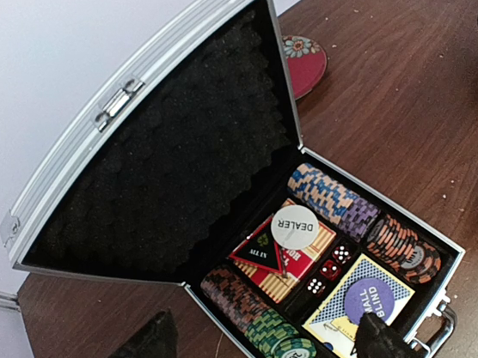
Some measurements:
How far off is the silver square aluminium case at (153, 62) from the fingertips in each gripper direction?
0.054 metres to the left, 0.087 metres up, 0.073 metres forward.
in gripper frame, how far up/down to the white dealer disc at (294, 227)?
0.072 metres down.
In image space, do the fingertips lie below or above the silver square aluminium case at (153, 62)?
Below.
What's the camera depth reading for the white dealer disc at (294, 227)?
Approx. 0.283 metres.
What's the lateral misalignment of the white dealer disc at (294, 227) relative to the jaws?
0.028 metres to the right.
